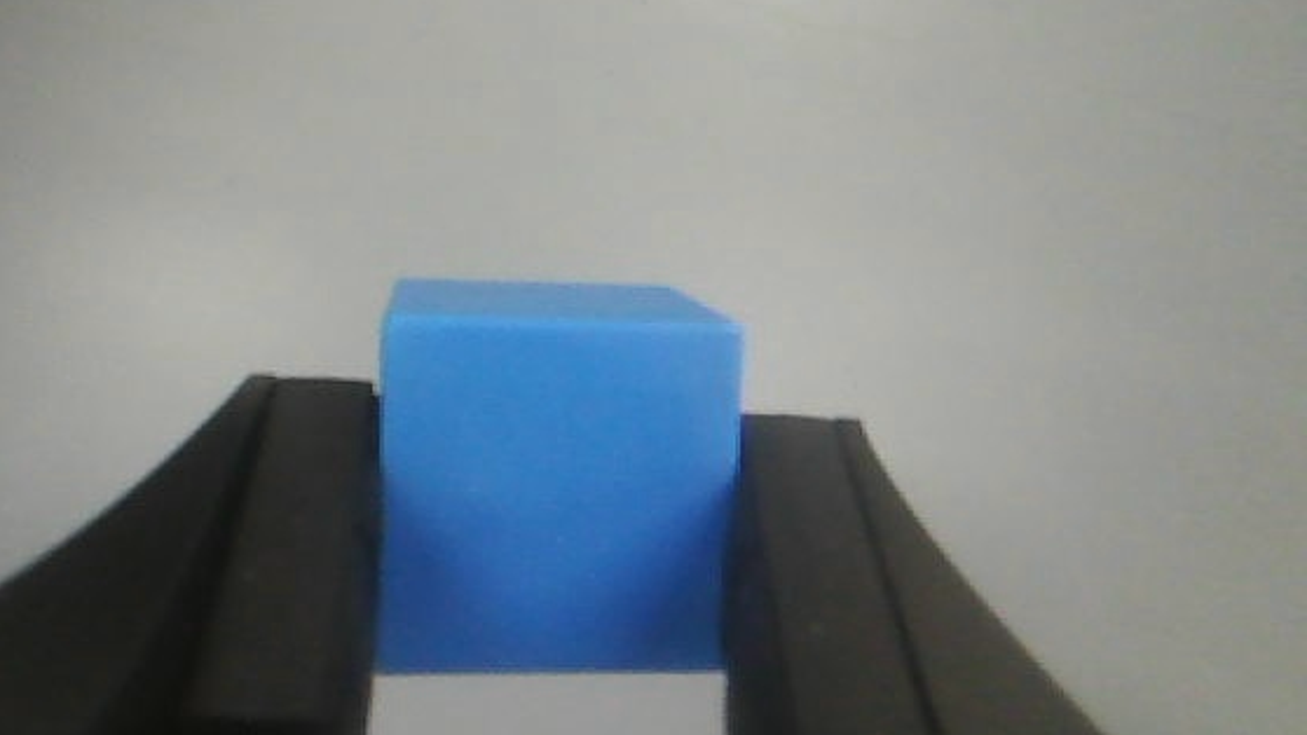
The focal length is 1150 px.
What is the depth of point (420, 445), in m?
0.104
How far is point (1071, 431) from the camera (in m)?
1.305
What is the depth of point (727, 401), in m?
0.106
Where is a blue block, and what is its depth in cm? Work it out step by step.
Location: (560, 420)
Endpoints: (386, 475), (735, 478)
Size in the image = √((735 − 386)² + (478 − 475)²) = 349 px
Real size ≈ 3.2 cm
Distance from the camera = focal length × real size / size in the image = 1150 × 3.2 / 349 = 10.5 cm
